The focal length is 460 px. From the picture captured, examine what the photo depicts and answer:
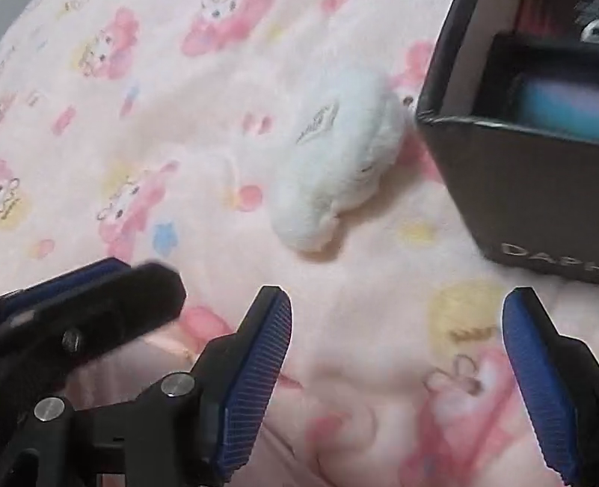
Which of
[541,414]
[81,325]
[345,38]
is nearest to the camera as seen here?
[541,414]

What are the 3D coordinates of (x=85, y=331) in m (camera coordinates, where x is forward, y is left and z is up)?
(0.108, 0.055, -0.024)

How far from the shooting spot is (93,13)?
1.467 ft

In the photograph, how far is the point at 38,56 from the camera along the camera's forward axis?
483 mm

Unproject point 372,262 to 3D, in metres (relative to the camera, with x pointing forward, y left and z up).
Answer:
(0.196, -0.031, -0.008)

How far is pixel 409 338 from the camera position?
0.175 meters

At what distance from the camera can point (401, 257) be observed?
19.1 centimetres

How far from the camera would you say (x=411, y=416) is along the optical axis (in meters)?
0.166

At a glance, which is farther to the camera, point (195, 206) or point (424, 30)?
point (195, 206)

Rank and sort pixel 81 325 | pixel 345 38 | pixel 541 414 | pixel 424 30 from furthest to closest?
pixel 345 38
pixel 424 30
pixel 81 325
pixel 541 414

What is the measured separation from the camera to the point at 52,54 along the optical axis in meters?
0.457

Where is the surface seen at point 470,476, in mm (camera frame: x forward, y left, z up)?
(150, -58, -90)

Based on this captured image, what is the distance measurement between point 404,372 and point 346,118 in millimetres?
113

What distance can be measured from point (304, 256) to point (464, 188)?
0.358 ft

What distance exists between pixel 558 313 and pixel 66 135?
0.403m

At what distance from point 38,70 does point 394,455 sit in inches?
21.00

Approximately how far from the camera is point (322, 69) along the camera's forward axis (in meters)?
0.261

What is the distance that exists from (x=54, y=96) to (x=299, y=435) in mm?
407

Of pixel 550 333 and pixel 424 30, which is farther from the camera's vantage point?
pixel 424 30

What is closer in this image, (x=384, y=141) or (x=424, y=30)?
(x=384, y=141)

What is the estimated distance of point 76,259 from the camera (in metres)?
0.308

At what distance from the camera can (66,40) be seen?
1.487ft

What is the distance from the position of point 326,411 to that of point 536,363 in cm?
11.5
